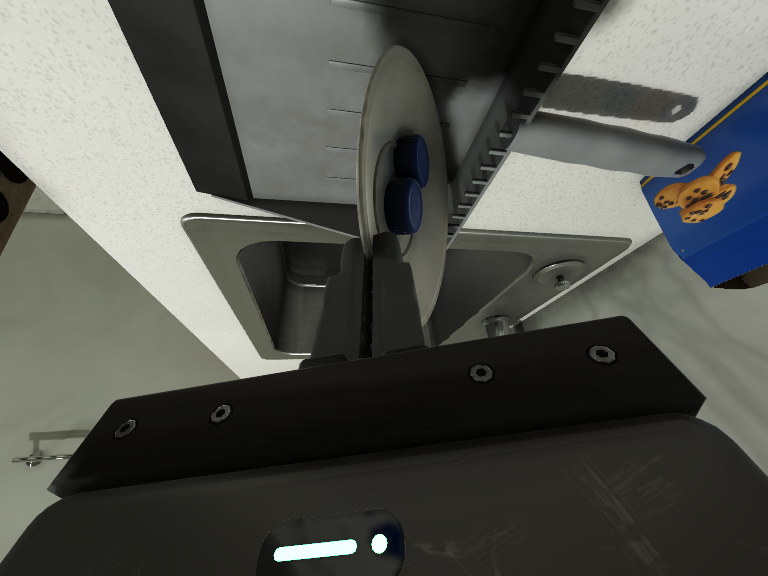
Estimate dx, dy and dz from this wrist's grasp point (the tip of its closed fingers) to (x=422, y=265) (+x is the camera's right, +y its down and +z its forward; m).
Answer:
(0.031, 0.000, 0.074)

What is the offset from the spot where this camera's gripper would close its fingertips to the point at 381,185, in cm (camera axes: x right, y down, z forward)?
(0.3, -3.8, 2.0)

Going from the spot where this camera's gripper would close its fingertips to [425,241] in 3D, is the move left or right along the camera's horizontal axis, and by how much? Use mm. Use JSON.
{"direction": "right", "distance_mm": 34}

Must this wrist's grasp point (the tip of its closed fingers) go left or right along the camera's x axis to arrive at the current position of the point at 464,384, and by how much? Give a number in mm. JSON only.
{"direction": "right", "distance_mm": 19}

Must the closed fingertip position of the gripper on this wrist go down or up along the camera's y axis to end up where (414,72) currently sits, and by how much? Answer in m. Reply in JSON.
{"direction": "up", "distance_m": 0.099}

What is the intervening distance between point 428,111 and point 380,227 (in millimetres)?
93

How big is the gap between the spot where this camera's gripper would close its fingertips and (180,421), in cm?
10.3

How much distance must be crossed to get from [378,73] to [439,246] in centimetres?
13.5

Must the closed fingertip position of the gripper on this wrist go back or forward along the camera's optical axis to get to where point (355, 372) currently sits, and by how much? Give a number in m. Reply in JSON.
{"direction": "back", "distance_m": 0.087}

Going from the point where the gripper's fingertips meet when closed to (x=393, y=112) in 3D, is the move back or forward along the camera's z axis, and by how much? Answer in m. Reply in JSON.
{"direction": "forward", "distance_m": 0.019}

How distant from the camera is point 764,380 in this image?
293 millimetres

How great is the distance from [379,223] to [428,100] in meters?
0.094

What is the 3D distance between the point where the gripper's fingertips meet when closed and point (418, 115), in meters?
0.104

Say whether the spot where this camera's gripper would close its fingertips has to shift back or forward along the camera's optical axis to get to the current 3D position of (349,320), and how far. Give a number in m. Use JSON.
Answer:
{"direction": "back", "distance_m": 0.053}

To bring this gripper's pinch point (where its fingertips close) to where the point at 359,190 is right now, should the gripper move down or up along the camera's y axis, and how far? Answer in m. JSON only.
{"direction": "up", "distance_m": 0.020}

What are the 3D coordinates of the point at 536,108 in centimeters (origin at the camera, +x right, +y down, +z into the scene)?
(8.1, -9.5, 17.4)

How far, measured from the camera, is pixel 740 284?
0.258 metres

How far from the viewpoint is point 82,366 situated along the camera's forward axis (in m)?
1.323

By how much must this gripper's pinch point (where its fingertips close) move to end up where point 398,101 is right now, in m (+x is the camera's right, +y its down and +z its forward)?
(0.012, -0.082, 0.020)

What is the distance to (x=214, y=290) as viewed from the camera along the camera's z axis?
441 millimetres
